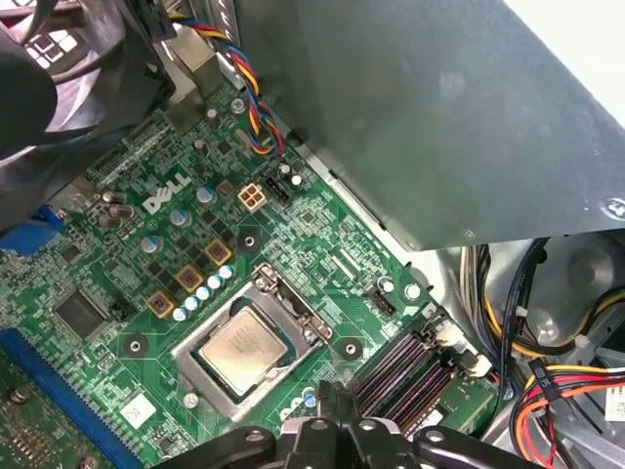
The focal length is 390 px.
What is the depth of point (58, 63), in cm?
14.0
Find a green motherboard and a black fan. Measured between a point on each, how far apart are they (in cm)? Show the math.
Green motherboard: at (99, 300), depth ≈ 18.8 cm
Black fan: at (65, 112), depth ≈ 13.7 cm
Offset in the image plane ≈ 7.7 cm
Depth offset = 18.8 - 13.7 = 5.1 cm
Total distance = sqrt(offset in the image plane^2 + depth offset^2) = sqrt(7.7^2 + 5.1^2) = 9.2 cm
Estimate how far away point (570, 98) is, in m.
0.067
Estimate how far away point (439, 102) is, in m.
0.097
